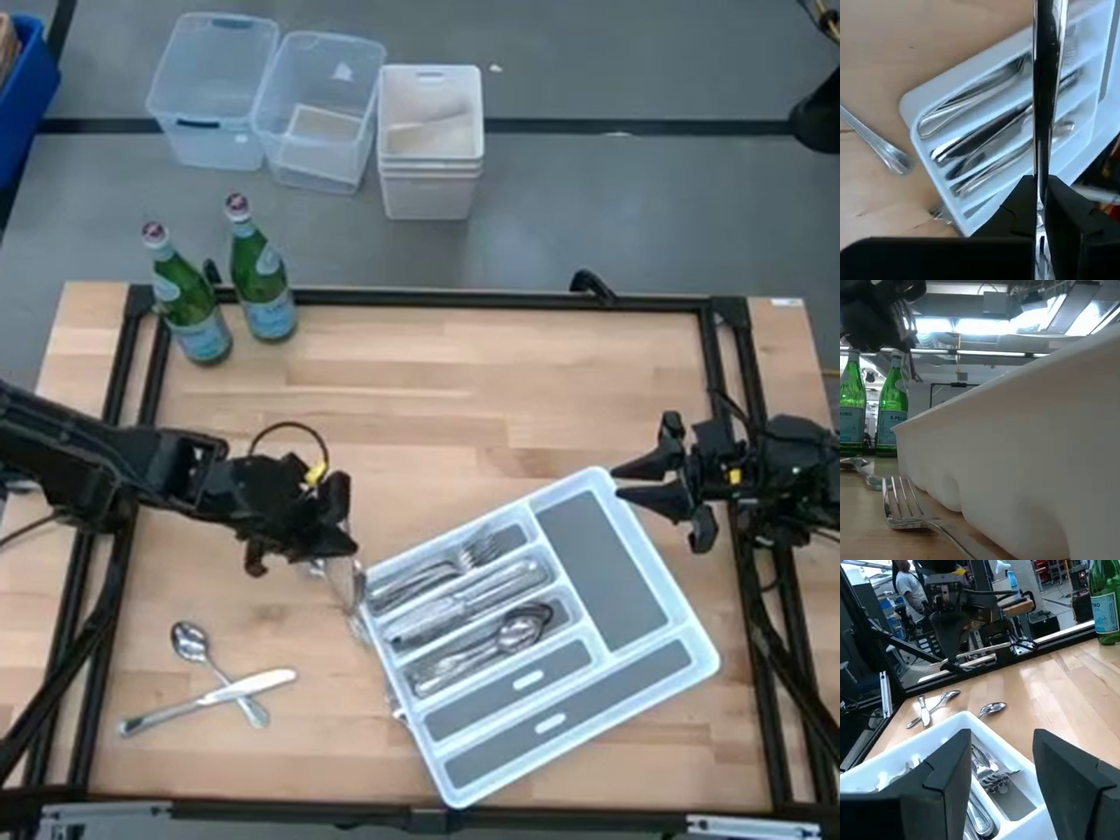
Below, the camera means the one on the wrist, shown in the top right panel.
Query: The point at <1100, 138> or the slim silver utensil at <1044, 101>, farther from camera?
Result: Looks like the point at <1100, 138>.
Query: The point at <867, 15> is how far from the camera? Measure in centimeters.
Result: Roughly 17 cm.
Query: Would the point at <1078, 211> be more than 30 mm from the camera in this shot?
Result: Yes
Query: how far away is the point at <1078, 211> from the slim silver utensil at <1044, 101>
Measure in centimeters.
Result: ~4 cm
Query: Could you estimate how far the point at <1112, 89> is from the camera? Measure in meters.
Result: Looks like 0.46 m.
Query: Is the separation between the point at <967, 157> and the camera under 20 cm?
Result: No
